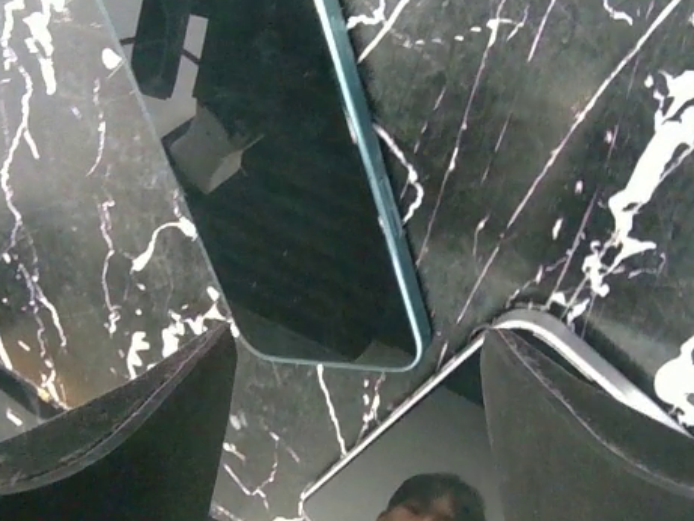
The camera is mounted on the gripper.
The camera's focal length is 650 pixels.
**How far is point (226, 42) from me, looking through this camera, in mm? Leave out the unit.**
175

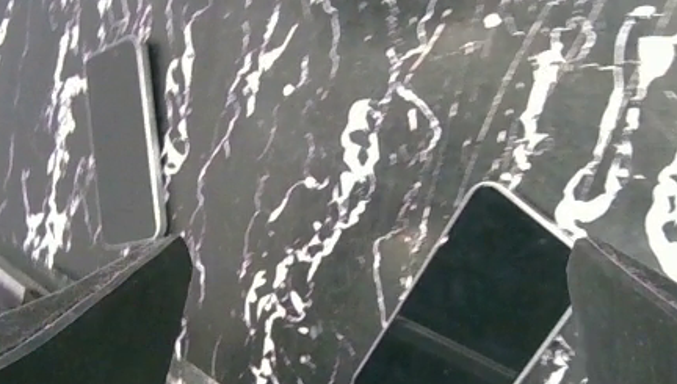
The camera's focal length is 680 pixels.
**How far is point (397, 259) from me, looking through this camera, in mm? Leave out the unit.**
361

